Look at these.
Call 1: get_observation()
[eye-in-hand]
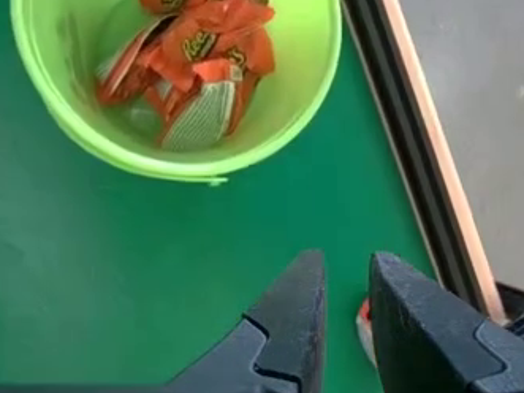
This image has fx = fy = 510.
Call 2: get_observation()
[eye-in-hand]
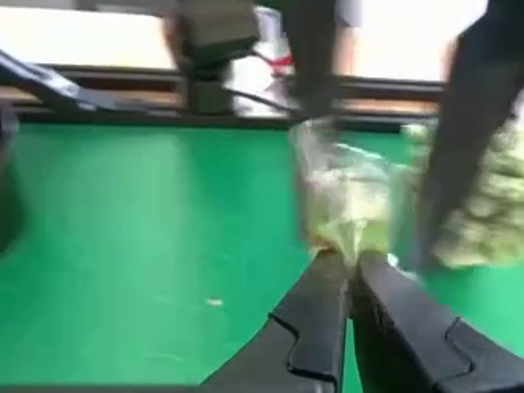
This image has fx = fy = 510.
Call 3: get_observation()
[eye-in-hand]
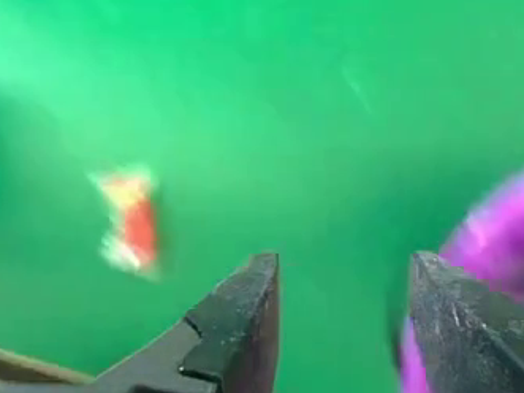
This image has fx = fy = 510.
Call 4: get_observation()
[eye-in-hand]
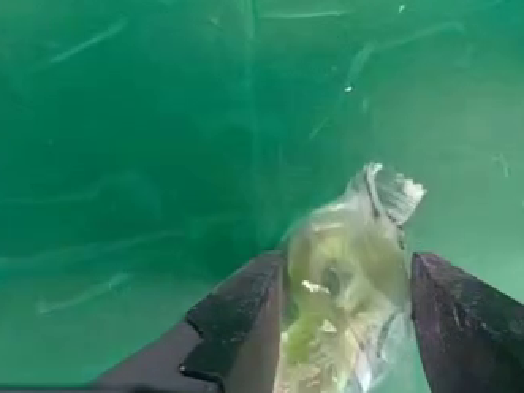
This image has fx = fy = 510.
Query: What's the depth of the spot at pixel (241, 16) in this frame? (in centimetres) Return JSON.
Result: {"result_cm": 8.8}
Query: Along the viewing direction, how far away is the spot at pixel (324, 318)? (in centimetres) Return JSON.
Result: {"result_cm": 10.8}
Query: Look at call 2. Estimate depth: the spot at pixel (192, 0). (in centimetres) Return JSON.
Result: {"result_cm": 44.5}
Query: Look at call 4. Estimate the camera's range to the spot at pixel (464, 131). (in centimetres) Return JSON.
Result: {"result_cm": 10.7}
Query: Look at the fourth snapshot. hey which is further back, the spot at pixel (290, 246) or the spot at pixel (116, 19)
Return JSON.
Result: {"result": "spot at pixel (290, 246)"}
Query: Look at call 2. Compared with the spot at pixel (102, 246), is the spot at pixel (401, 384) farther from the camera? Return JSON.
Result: {"result": false}
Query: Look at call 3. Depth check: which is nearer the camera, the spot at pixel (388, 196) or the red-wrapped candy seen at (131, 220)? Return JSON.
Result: {"result": "spot at pixel (388, 196)"}
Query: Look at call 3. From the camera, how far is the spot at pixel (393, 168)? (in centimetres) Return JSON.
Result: {"result_cm": 30.1}
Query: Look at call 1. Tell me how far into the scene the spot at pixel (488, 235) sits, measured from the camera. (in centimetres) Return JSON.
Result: {"result_cm": 135.1}
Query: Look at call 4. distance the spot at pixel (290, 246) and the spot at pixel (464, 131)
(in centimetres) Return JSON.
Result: {"result_cm": 4.5}
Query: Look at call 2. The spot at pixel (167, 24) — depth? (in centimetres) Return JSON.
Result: {"result_cm": 48.9}
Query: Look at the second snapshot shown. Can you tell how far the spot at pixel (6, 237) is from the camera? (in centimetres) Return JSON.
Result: {"result_cm": 47.5}
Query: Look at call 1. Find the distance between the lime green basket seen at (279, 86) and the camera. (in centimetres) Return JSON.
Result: {"result_cm": 30.7}
